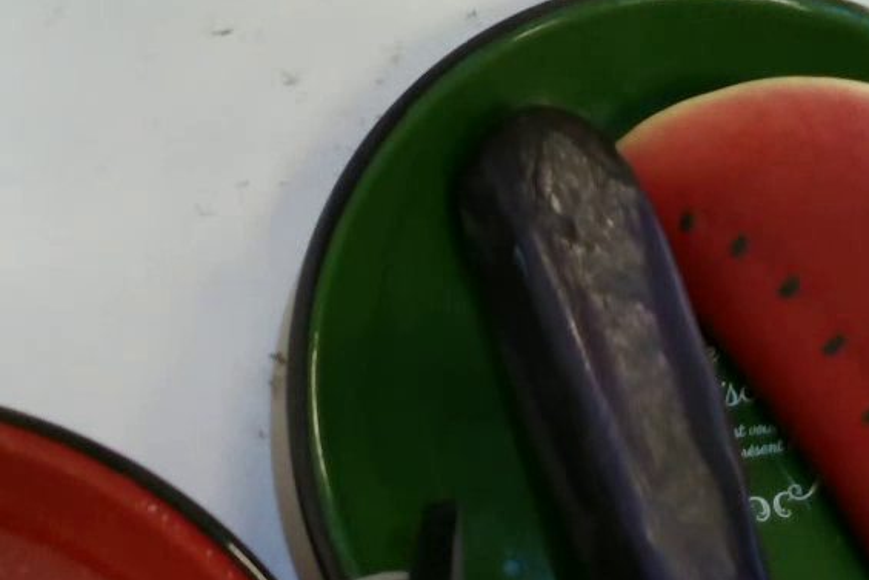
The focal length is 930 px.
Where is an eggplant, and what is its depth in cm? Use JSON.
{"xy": [609, 374], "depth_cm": 20.9}
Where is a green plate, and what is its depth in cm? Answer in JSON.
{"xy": [397, 402], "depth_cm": 23.4}
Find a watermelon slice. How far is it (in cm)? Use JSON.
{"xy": [819, 202], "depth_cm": 23.0}
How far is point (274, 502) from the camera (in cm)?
23.4
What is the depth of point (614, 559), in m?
0.20
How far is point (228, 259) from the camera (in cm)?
25.4
